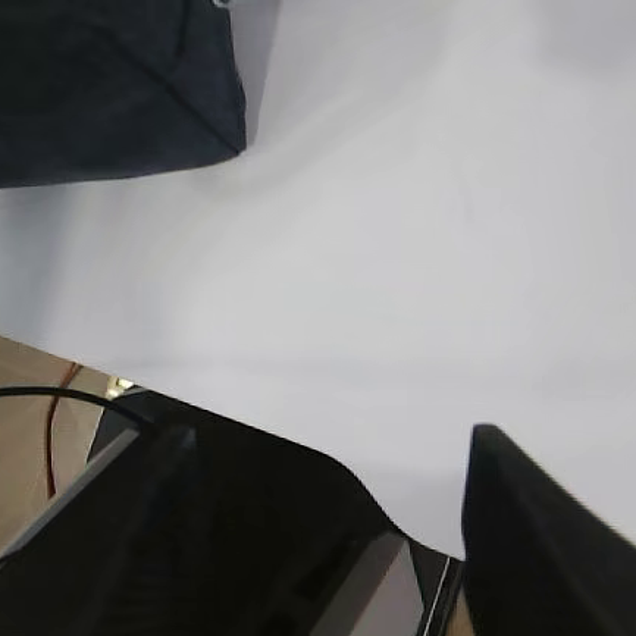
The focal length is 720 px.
offset fingertips→the bag seen at (53,88), gripper frame, all three axes
A: right: 0.098 m; down: 0.042 m; forward: 0.186 m
B: left: 0.098 m; down: 0.042 m; forward: 0.186 m
C: left: 0.098 m; up: 0.042 m; forward: 0.186 m
D: right: 0.098 m; up: 0.042 m; forward: 0.186 m
C
